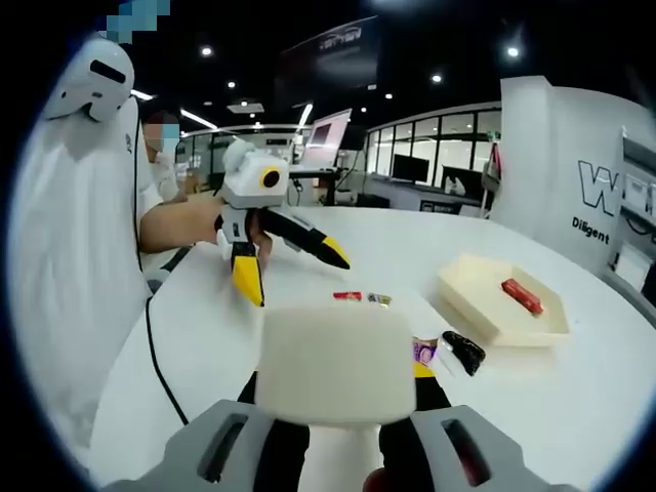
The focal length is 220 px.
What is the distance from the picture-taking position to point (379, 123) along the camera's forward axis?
17.588 feet

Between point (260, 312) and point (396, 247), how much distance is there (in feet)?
0.971

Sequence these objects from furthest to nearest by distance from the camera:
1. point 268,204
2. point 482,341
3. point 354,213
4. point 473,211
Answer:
point 473,211, point 354,213, point 268,204, point 482,341

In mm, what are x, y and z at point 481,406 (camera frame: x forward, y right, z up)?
(111, 109, -117)

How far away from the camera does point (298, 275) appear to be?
0.945 ft

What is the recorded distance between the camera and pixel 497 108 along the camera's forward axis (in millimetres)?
2338

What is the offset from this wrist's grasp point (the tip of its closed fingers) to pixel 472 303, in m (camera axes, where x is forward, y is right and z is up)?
(0.065, 0.125, 0.005)

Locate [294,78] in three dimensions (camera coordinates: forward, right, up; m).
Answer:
(0.727, -0.213, 0.814)

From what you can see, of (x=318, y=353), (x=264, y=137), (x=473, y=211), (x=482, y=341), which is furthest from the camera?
(x=264, y=137)

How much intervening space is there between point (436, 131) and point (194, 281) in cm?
524.9

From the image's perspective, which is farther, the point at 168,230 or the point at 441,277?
the point at 168,230

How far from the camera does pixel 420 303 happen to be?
0.245 metres

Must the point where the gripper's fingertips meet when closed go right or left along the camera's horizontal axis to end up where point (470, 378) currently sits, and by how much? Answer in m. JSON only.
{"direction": "right", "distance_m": 0.100}

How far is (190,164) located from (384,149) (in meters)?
5.457

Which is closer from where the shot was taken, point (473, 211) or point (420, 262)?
point (420, 262)

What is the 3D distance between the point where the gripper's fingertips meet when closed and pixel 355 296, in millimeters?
104

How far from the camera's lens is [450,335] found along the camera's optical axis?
0.598 ft

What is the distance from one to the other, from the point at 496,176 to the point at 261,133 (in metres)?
5.192

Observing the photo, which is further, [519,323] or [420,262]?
[420,262]

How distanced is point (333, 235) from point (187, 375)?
14.97 inches

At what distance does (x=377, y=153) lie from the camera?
582.4 cm

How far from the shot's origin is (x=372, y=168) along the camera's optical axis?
5961 mm

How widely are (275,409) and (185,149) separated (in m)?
6.525

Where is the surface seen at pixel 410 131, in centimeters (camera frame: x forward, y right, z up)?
(472.1, 178.6, 320.6)

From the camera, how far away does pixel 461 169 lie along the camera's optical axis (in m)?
2.939

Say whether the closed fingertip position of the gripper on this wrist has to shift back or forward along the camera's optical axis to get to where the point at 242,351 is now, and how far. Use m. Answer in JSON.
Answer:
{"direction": "forward", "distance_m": 0.030}

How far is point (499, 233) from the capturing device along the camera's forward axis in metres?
0.700
